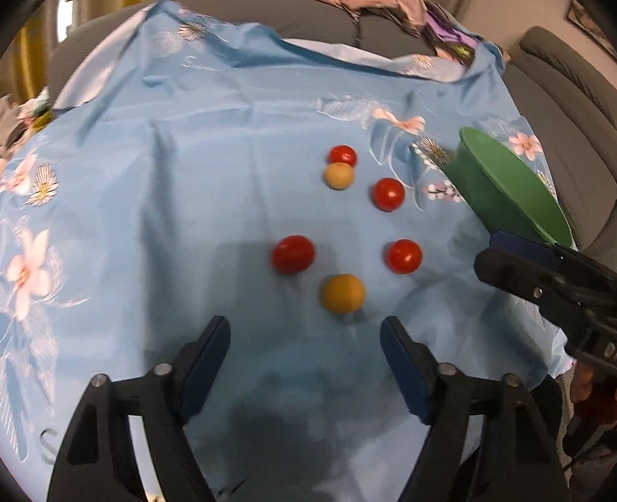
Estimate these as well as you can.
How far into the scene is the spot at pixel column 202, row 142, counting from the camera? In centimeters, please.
About 22.4 cm.
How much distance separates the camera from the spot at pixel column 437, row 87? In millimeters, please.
Roughly 469 mm.
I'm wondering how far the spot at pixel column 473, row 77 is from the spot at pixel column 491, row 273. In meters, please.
roughly 0.756 m
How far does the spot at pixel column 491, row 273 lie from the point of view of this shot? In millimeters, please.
About 99 mm from the camera.
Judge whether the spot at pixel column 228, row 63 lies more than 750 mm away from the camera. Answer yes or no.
no
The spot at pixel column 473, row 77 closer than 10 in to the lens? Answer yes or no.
no
